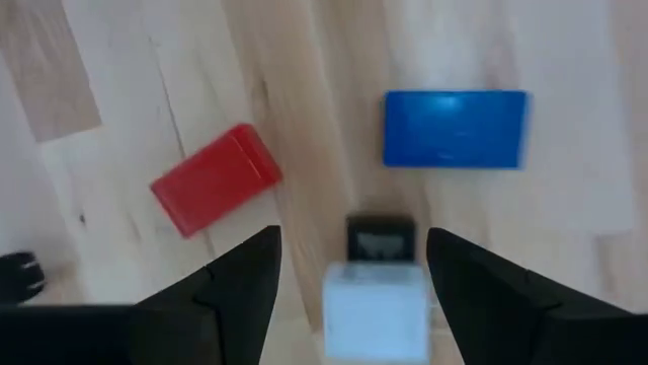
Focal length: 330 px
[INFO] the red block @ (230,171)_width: 3 cm
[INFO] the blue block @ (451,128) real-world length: 6 cm
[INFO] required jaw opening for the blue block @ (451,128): 3 cm
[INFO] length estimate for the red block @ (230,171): 6 cm
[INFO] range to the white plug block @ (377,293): 14 cm
